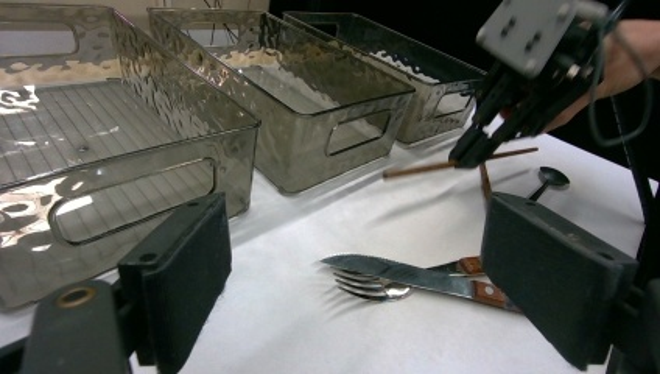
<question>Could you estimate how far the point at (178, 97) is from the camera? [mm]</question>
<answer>288 mm or so.</answer>
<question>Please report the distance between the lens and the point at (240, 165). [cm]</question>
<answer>Maybe 22.3 cm.</answer>
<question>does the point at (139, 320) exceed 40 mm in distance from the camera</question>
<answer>yep</answer>
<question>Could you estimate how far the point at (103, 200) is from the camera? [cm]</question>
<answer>About 23.6 cm from the camera.</answer>
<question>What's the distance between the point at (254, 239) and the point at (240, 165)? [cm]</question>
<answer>Looks like 5.4 cm.</answer>
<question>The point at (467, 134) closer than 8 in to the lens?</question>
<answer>nope</answer>
